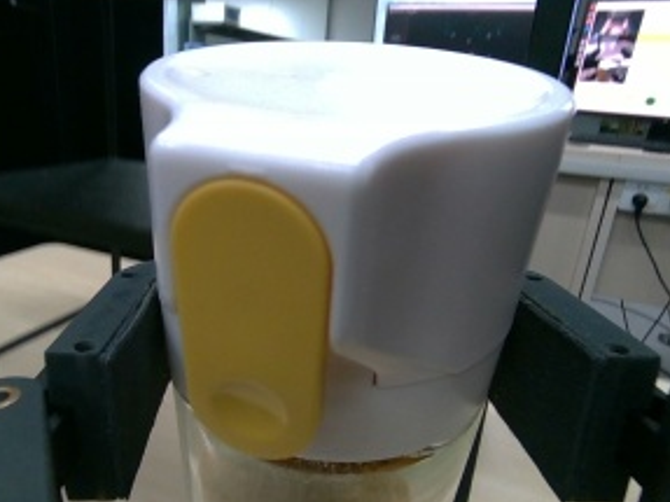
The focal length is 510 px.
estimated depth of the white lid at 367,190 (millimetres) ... 54
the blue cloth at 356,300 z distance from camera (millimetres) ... not in this picture
